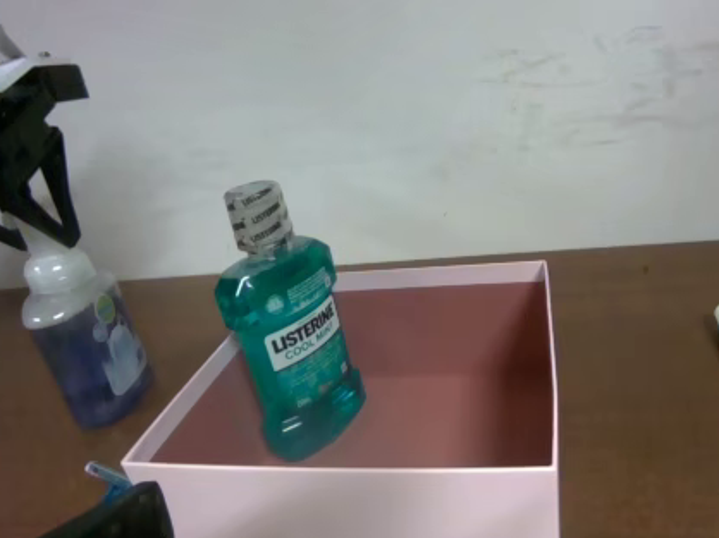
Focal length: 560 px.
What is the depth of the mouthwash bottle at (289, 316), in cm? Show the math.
Physical size ~ 6.2 cm
Endpoints: (236, 334), (334, 301)
Size in pixels = sqrt((334 - 236)**2 + (334 - 301)**2) = 103 px
Depth = focal length * physical size / size in pixels = 560 * 6.2 / 103 = 33.7 cm
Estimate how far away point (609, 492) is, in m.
0.314
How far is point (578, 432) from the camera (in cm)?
36.1
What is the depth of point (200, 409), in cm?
30.1
